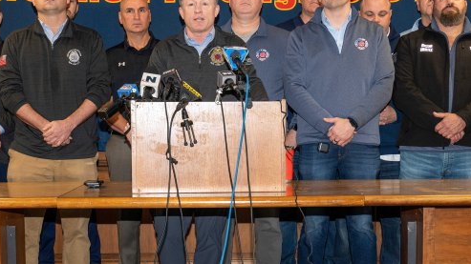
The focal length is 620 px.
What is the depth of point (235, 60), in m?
2.418
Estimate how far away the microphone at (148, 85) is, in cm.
246.3
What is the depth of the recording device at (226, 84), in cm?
234.8
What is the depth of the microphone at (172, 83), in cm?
245.9
